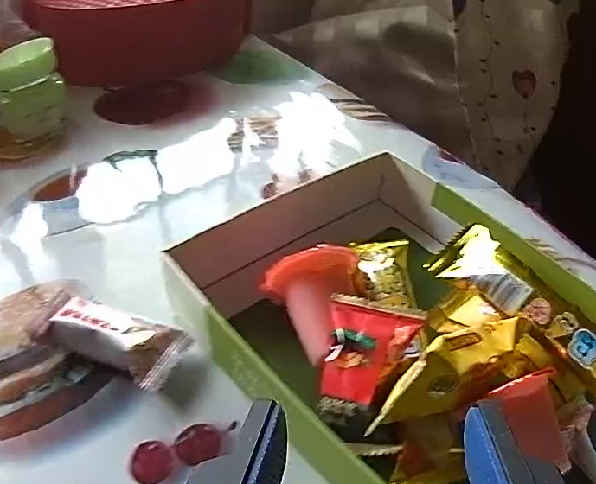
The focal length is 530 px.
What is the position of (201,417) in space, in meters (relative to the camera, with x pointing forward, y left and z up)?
(0.210, 0.042, -0.072)

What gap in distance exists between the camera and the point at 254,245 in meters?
0.27

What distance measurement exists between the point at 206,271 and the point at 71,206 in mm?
117

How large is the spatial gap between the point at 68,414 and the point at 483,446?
17.7 centimetres

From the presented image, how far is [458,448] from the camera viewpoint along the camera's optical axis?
18.3cm

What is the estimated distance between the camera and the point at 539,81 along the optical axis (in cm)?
65.8

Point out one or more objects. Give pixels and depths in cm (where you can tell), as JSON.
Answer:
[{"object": "red lidded basket", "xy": [137, 16], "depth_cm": 39.8}, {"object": "white-and-red wrapped bar", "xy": [116, 329], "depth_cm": 21.6}, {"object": "snack box", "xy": [289, 384]}]

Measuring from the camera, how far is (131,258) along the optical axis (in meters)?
0.28

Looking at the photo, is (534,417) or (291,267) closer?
(534,417)

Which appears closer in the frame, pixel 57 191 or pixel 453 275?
pixel 453 275

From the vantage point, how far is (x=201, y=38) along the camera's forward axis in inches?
17.50

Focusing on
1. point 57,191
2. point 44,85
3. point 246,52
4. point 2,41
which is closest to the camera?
point 57,191

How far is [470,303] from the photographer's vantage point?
9.09 inches

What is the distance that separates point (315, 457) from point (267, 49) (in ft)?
1.39

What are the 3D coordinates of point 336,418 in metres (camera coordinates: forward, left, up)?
(0.192, -0.014, -0.066)

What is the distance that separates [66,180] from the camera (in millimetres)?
328

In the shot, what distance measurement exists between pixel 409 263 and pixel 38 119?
285 mm

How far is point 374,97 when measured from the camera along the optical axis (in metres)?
0.67
